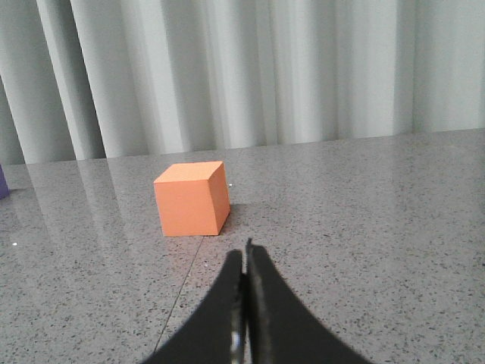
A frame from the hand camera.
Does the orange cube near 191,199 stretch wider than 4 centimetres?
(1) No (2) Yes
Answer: 2
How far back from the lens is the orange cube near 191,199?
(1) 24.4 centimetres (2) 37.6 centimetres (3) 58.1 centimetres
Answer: 2
